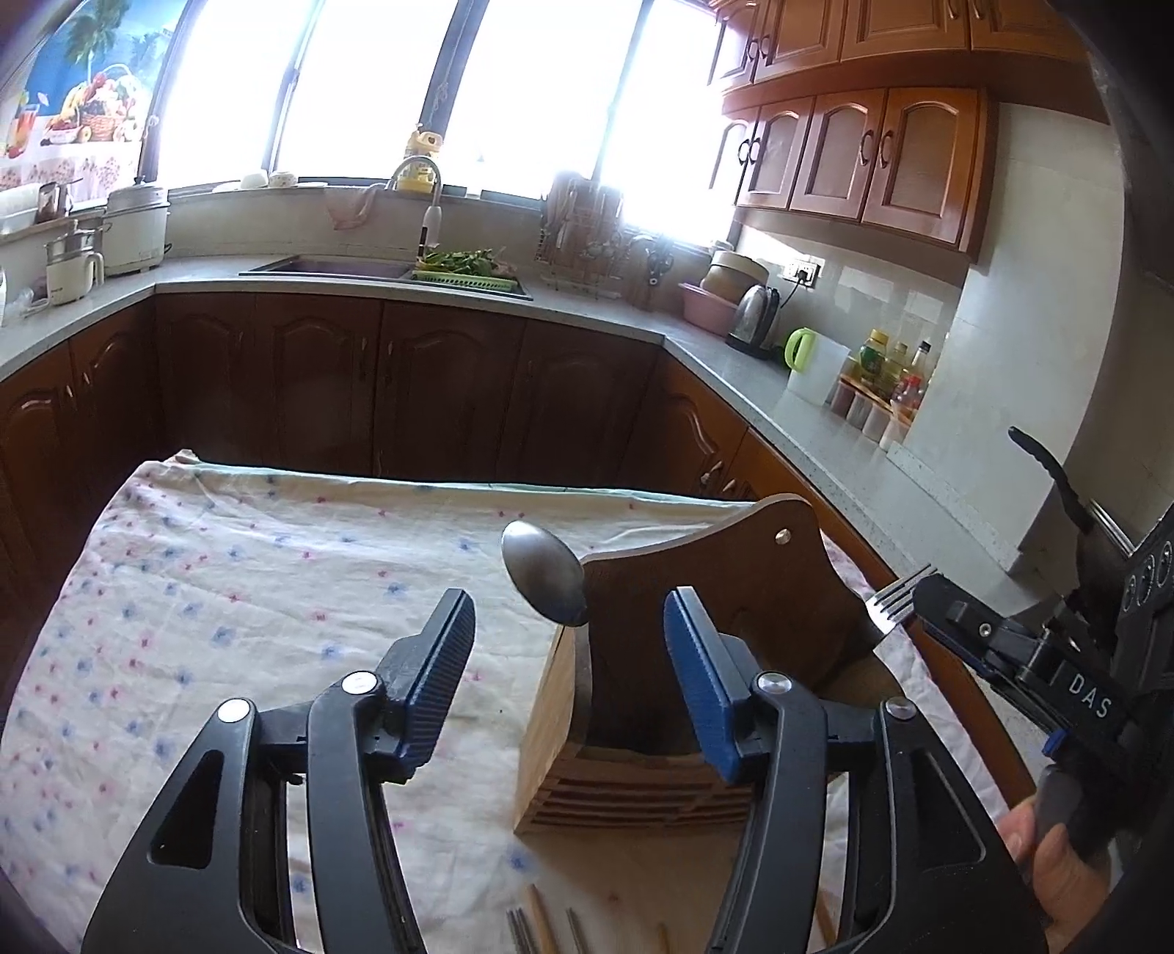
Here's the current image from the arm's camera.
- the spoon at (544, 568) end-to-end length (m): 0.04
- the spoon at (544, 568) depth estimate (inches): 5
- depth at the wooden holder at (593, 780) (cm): 13
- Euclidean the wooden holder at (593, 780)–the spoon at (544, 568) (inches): 3
